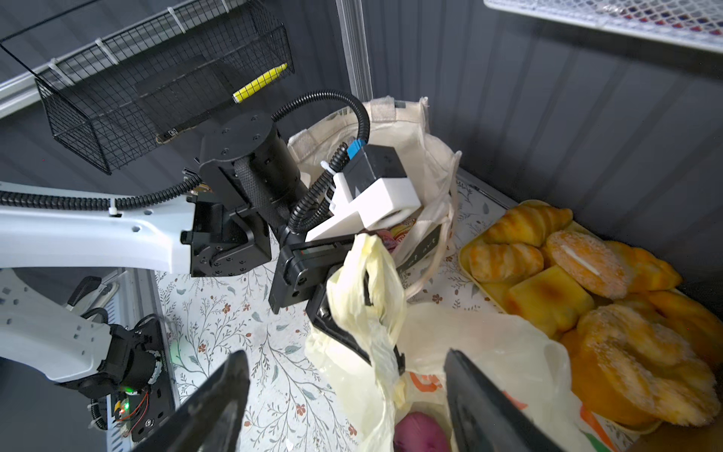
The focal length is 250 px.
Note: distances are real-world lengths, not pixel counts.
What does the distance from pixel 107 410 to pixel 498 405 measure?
68.3cm

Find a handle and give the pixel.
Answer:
(367,274)

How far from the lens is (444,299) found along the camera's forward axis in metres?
0.455

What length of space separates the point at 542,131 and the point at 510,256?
20.8 centimetres

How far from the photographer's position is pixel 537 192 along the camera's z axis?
0.504 m

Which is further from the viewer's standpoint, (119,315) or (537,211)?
(119,315)

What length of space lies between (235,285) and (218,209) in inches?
13.97

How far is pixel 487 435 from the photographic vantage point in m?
0.070

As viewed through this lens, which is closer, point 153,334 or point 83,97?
point 83,97

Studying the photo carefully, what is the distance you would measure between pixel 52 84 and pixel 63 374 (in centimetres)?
41.7

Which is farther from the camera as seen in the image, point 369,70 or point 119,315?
point 369,70

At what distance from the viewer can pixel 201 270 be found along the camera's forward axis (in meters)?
0.257

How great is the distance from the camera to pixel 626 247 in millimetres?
399

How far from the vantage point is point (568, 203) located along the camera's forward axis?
1.527ft

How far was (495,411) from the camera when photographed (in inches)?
2.59

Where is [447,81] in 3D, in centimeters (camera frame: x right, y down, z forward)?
(21.0, -27.5, 53.7)

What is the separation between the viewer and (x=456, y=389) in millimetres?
86

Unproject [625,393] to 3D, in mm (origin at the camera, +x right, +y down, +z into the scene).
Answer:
(303, 177, 277)
